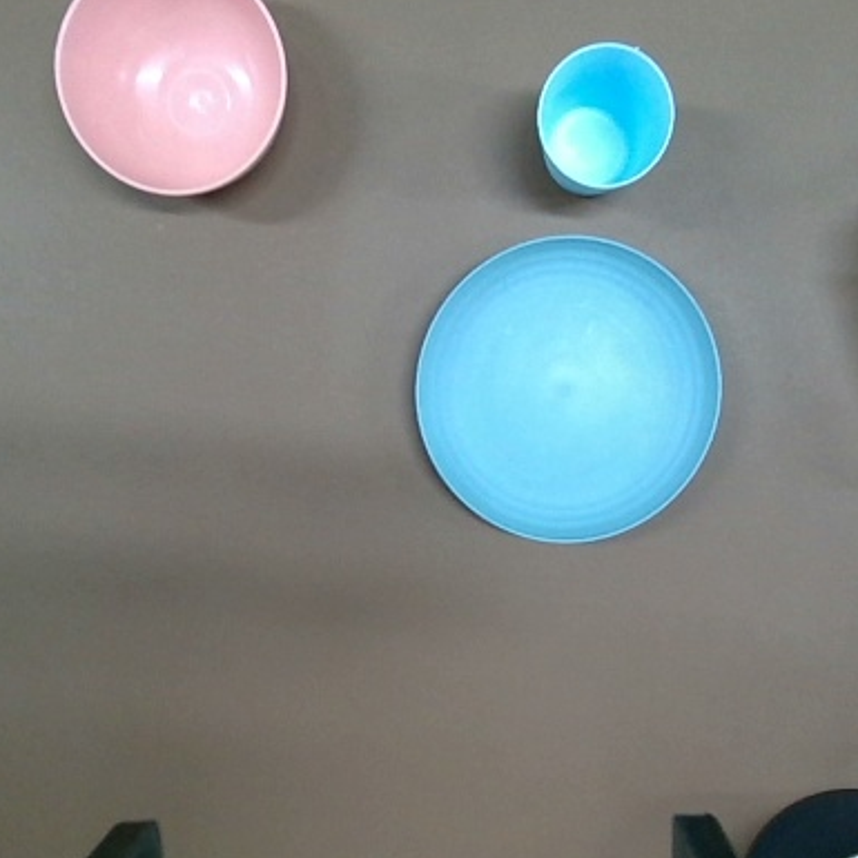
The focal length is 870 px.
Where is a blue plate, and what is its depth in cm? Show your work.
Pixel: (569, 388)
Endpoints: (415, 390), (720, 390)
Size in the image = 720 - 415 = 305 px
True size ≈ 20.5 cm
Distance from the camera = focal length * true size / size in the image = 870 * 20.5 / 305 = 58.5 cm
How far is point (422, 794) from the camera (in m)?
0.631
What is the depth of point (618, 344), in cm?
57.7
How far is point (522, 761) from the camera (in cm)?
62.8
